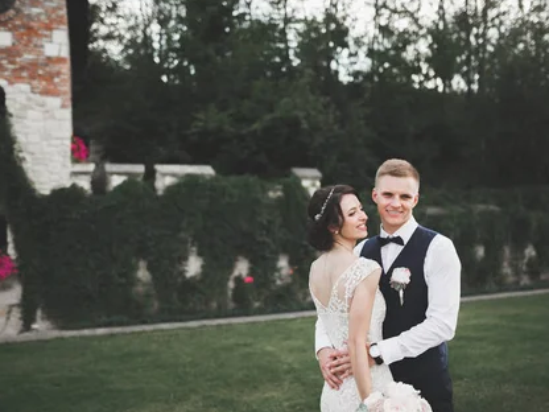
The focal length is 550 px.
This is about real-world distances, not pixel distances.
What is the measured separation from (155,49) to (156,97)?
11.7 feet

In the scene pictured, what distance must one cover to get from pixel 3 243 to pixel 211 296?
182 inches

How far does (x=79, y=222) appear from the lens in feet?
39.9

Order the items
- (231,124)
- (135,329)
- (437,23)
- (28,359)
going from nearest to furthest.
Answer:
(28,359), (135,329), (231,124), (437,23)

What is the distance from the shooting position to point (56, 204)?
12.1m

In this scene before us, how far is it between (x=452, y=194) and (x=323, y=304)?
15.2m

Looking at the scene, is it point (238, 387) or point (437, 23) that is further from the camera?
point (437, 23)

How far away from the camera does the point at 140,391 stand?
669cm

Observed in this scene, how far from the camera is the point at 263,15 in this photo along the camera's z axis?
22.7 metres

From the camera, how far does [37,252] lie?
39.1ft

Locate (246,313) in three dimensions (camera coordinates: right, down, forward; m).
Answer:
(-0.66, 2.54, 13.00)

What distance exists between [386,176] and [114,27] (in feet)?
76.7

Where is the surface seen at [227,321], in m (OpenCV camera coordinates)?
(-1.00, 2.50, 11.91)

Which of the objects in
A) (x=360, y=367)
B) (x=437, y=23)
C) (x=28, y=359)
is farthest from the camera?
(x=437, y=23)

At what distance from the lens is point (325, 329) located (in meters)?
3.11

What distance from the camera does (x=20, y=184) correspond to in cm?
1193

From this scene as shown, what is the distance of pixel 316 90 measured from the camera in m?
19.7

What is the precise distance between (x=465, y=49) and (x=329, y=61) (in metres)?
5.81

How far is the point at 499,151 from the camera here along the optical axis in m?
20.7

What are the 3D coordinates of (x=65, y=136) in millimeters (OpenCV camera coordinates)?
(-4542, -1500, 12365)

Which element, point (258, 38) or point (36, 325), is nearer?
point (36, 325)

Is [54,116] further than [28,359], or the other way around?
[54,116]

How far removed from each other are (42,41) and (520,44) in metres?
16.9
